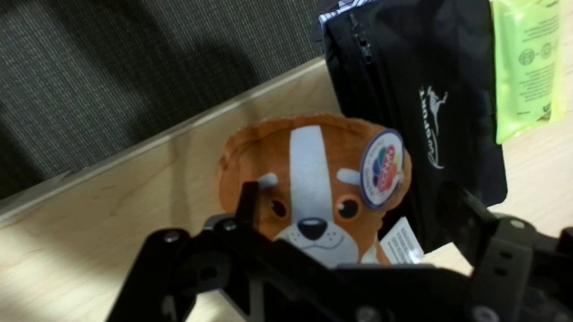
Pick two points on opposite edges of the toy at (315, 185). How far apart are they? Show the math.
Actual span ~ 9.4 cm
Edge pixels: (219, 161), (395, 206)
Apparent span = sqrt((395 - 219)**2 + (206 - 161)**2) = 182 px
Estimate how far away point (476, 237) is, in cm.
12.9
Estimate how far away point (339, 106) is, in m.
0.209
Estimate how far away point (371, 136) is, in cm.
15.5
